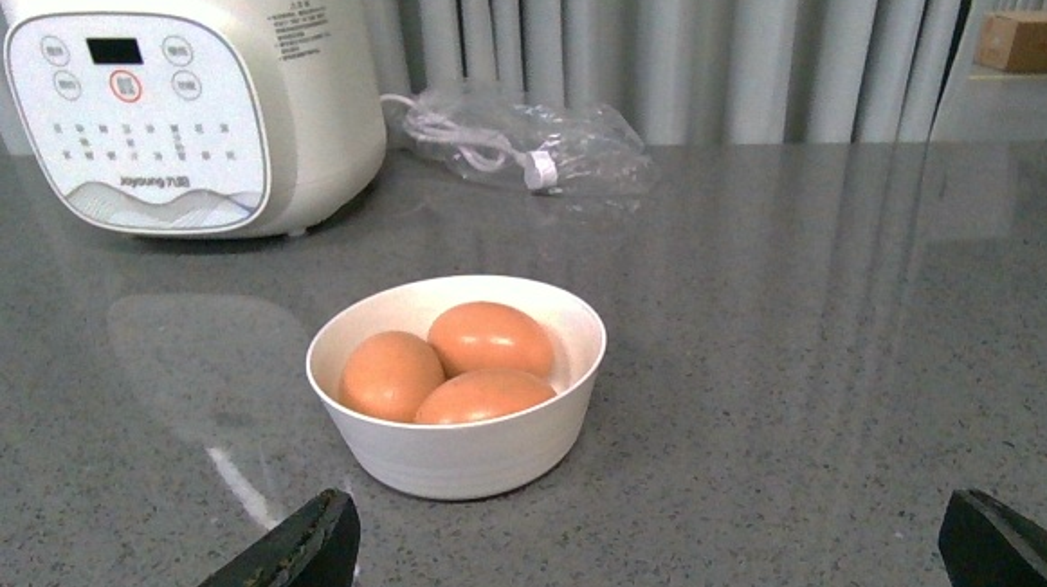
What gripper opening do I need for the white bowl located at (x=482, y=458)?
Probably around 0.105 m.
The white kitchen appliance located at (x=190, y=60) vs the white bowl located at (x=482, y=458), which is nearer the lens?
The white bowl.
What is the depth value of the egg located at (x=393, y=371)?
Looks like 0.281 m.
